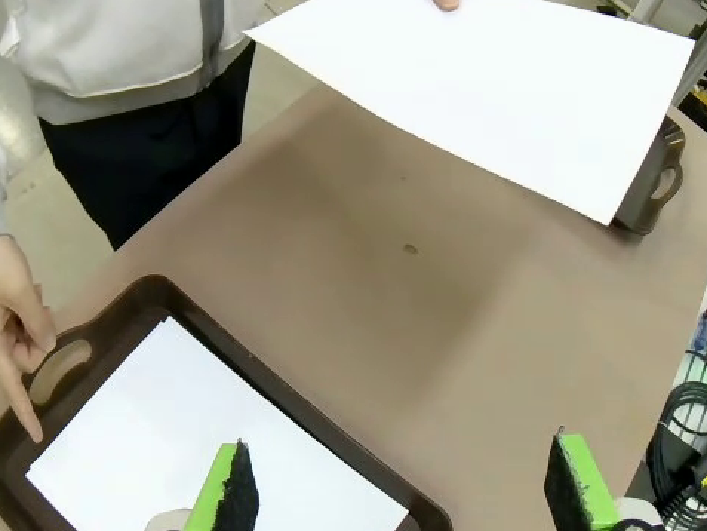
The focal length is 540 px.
What's the camera's distance to the held sheet located at <492, 74>? Answer: Approximately 371mm.
In the actual world, the held sheet located at <492, 74> is how far from the point at <380, 346>? Answer: Approximately 291mm.
Report the point-to-point distance between the point at <325, 60> and the point at <200, 40>. Answer: Approximately 232mm.
What's the z-distance of the point at <325, 60> from the camera? Answer: Approximately 392mm.
